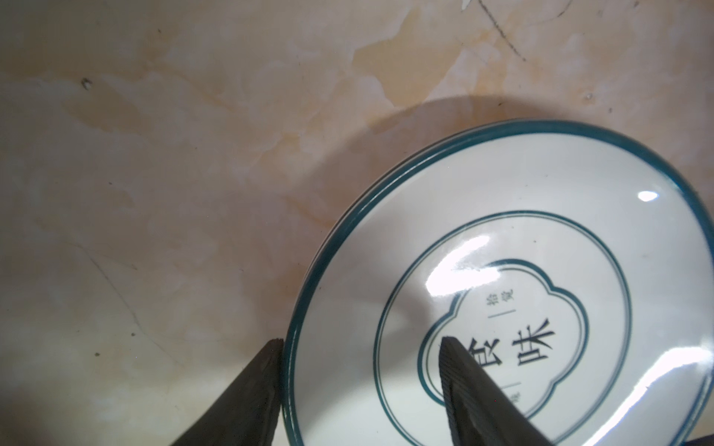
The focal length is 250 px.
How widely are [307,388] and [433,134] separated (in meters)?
0.106

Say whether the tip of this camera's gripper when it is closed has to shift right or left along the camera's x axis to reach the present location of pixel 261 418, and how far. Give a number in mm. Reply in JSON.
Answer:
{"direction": "left", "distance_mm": 30}

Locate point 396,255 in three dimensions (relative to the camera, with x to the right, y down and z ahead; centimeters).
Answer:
(1.4, 1.4, 9.4)

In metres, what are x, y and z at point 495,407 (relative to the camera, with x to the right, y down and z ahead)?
(0.034, 0.045, 0.063)

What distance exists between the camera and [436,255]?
97mm

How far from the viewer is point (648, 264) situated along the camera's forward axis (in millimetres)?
104

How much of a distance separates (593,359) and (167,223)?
0.194m

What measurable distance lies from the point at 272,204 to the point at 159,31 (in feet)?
0.227

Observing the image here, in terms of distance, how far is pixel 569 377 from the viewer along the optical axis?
115 millimetres

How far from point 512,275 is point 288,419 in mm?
102

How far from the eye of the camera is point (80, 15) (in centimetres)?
8.6

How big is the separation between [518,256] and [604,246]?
0.119ft

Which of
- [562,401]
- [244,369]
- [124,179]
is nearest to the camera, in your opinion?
[244,369]

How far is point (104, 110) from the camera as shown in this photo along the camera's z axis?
0.302 ft

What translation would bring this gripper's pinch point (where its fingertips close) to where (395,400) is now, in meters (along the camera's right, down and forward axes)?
(0.017, 0.024, 0.014)

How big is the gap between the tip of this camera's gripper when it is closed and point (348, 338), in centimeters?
0.7

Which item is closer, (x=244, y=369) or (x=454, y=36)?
(x=244, y=369)

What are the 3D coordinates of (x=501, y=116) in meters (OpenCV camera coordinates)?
(0.060, -0.039, 0.105)

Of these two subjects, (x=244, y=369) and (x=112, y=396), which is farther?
(x=112, y=396)

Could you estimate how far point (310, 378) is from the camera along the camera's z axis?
0.093m

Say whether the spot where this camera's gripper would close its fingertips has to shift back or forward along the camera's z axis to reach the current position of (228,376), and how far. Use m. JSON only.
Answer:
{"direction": "forward", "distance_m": 0.022}

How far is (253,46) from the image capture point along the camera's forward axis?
0.093 meters

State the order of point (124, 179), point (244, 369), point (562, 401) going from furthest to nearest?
1. point (562, 401)
2. point (124, 179)
3. point (244, 369)

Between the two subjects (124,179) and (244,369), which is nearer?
(244,369)

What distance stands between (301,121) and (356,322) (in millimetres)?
76

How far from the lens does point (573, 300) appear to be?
108 millimetres

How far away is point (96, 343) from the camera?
108 mm
